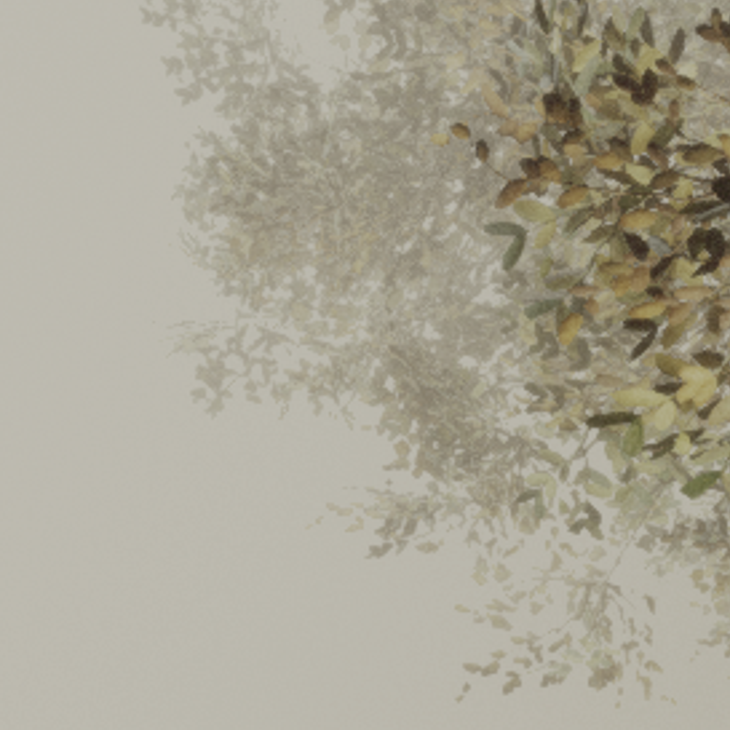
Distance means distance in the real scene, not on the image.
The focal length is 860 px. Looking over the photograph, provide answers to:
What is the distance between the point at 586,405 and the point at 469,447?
2.25 metres

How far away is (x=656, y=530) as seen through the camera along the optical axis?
26.5 feet

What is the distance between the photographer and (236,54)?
8354 millimetres

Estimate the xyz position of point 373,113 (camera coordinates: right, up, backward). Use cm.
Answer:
(11, 285, -1026)

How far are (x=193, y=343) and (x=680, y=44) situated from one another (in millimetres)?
5802

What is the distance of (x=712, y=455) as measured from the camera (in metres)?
2.41

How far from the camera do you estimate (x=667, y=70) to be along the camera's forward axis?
2.74m

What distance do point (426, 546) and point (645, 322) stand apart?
427 cm

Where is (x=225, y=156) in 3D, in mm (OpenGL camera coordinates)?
(-934, 1376, -5970)

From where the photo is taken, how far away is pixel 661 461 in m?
4.28

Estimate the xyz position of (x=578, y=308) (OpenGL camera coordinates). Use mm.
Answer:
(798, 192, -3202)

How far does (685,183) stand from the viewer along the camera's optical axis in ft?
9.34

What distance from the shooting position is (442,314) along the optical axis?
26.3ft

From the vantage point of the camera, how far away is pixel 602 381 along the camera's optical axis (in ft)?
12.2

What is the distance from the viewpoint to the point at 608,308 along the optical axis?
15.9 feet

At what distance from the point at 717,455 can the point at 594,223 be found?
4.66 ft
